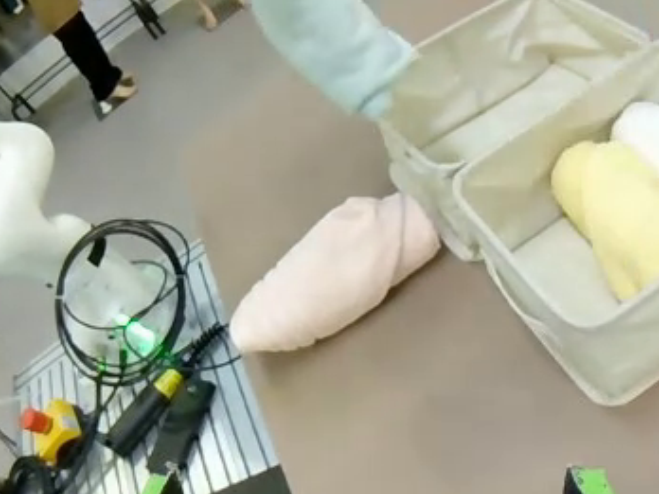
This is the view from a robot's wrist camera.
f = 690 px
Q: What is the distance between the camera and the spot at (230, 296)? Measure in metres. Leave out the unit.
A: 0.870
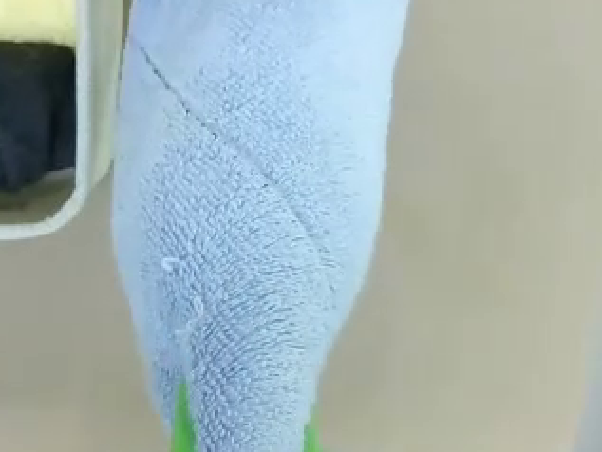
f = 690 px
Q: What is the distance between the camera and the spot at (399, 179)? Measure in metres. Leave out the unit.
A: 0.460
